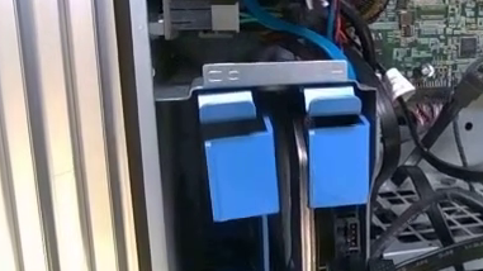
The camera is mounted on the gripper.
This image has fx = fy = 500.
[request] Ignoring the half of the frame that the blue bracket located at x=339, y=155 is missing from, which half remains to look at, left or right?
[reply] Right.
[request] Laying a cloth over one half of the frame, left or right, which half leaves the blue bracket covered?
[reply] Right.
